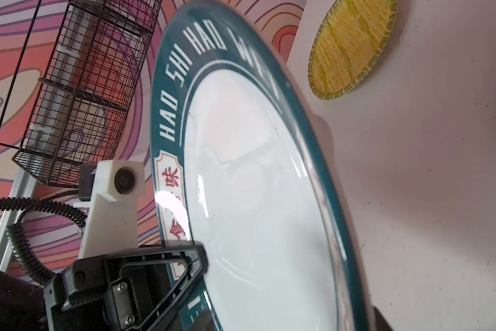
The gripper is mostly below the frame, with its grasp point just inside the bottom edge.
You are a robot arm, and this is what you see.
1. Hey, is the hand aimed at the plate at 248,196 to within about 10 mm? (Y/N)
N
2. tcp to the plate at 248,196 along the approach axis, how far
approx. 67 mm
